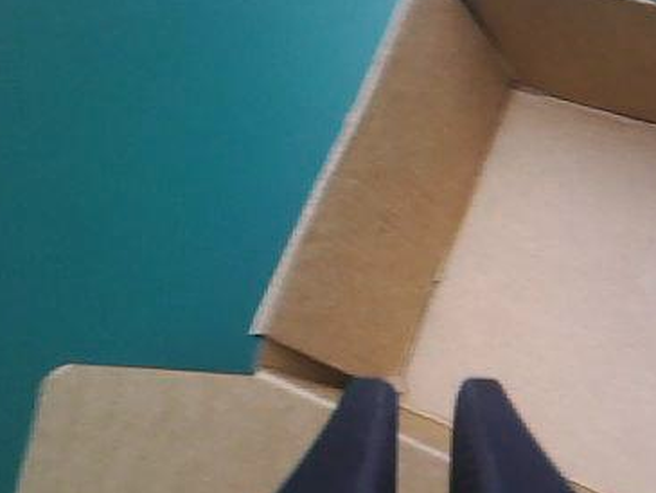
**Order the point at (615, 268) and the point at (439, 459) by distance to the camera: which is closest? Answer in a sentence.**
Between the point at (615, 268) and the point at (439, 459), the one closer to the camera is the point at (439, 459).

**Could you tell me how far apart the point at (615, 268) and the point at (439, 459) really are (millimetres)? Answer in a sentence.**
The point at (615, 268) and the point at (439, 459) are 163 mm apart.

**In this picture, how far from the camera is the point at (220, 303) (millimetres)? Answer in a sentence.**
In camera coordinates, the point at (220, 303) has a depth of 479 mm.

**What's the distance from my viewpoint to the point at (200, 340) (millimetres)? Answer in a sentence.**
The depth of the point at (200, 340) is 476 mm.

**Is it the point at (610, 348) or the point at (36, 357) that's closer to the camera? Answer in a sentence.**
Of the point at (610, 348) and the point at (36, 357), the shallower in depth is the point at (610, 348).

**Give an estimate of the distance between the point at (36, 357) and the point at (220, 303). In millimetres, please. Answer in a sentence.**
The straight-line distance between the point at (36, 357) and the point at (220, 303) is 109 mm.

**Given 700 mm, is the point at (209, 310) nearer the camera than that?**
yes

